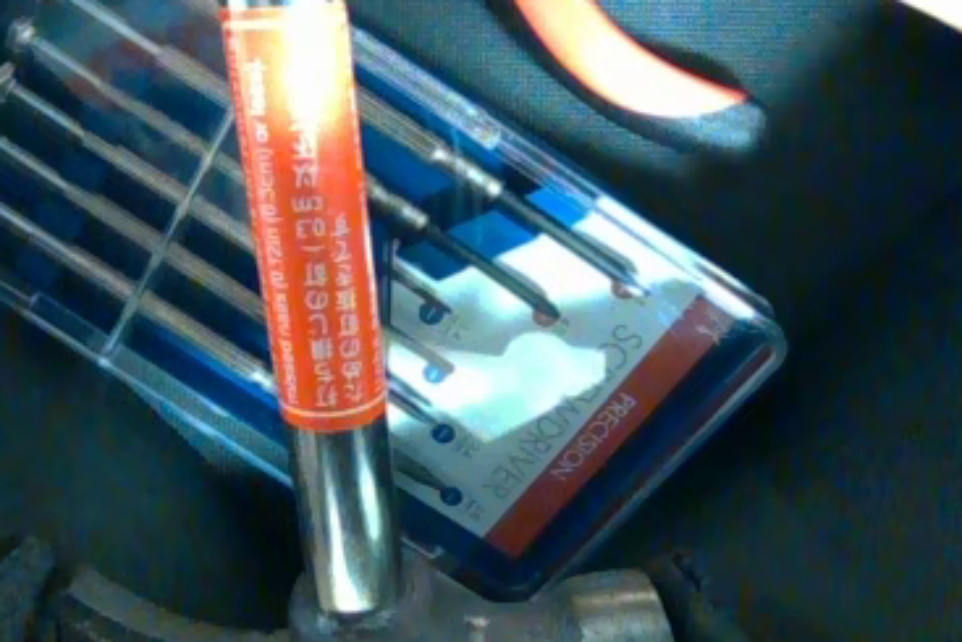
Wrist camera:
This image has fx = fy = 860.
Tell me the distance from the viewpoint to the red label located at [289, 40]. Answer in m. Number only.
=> 0.068
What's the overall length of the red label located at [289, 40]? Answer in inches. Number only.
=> 1.4
